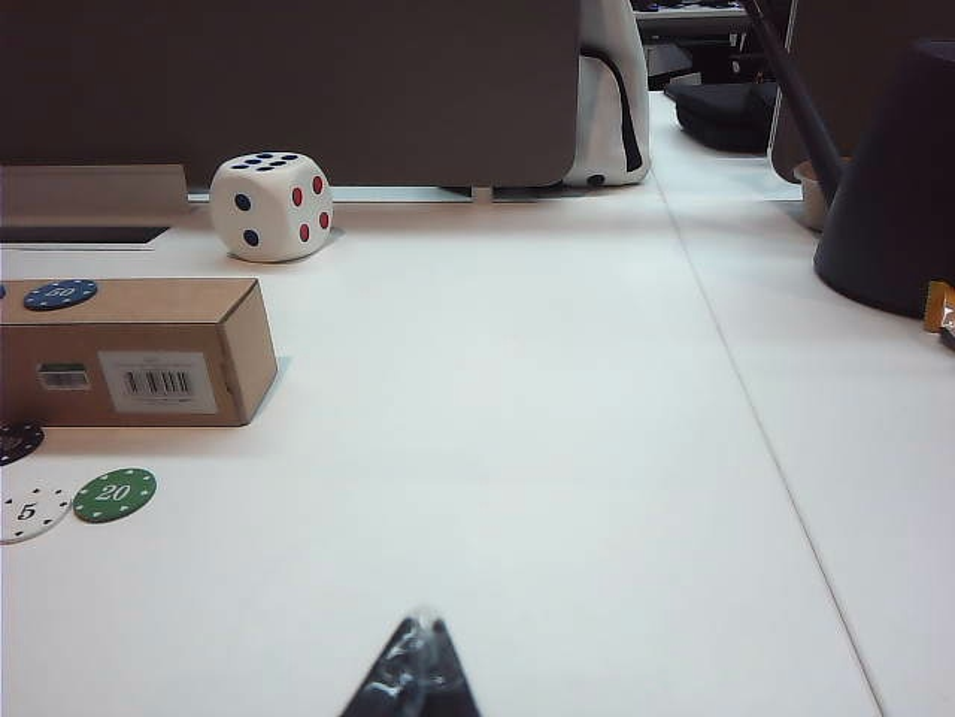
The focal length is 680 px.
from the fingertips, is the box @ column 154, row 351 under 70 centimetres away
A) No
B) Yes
B) Yes
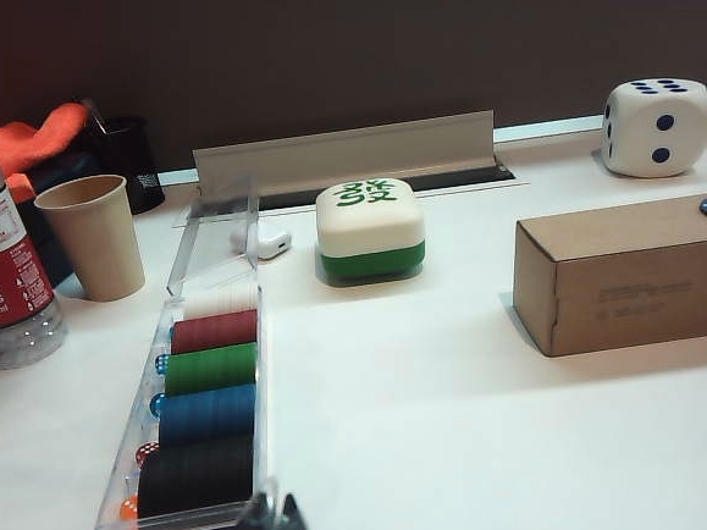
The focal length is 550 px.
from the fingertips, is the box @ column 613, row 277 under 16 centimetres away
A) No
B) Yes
A) No
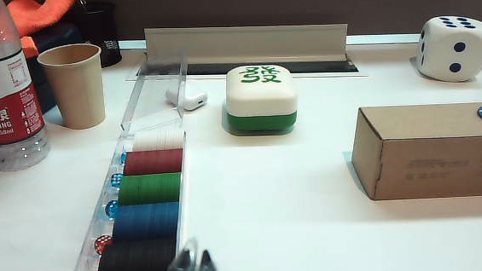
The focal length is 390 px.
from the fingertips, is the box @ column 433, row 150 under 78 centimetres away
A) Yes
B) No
A) Yes
